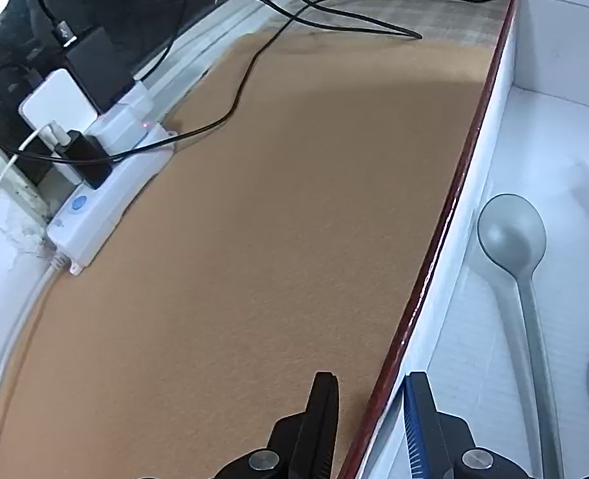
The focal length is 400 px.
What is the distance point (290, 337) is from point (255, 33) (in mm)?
350

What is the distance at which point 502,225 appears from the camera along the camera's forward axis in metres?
0.171

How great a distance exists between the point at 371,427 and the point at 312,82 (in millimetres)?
287

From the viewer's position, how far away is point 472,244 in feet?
0.605

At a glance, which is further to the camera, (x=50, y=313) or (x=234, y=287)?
(x=50, y=313)

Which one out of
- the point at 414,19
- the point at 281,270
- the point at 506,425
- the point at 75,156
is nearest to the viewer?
the point at 506,425

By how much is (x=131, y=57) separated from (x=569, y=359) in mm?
450

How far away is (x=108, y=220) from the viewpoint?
0.900 ft

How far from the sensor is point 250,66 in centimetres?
35.2

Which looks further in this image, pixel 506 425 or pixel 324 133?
pixel 324 133

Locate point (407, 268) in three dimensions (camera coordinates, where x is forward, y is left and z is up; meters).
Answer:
(0.191, -0.056, -0.014)

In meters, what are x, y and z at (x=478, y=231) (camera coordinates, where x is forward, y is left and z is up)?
(0.176, -0.088, 0.005)

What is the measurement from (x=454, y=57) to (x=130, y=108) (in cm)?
25.6

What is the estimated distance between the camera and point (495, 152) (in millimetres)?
213

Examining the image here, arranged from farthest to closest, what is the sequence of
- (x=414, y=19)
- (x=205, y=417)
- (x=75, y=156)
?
(x=414, y=19) > (x=75, y=156) > (x=205, y=417)

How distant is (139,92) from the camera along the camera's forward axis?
29.5cm

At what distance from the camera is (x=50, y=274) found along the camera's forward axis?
271 mm

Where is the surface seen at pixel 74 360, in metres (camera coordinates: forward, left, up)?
(0.227, 0.149, -0.073)

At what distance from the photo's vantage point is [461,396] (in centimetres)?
14.7

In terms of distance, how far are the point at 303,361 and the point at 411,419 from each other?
95 mm

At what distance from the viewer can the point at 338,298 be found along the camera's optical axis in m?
0.194

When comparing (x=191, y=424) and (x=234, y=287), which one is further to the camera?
(x=234, y=287)

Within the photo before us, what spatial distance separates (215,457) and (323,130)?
0.212 meters
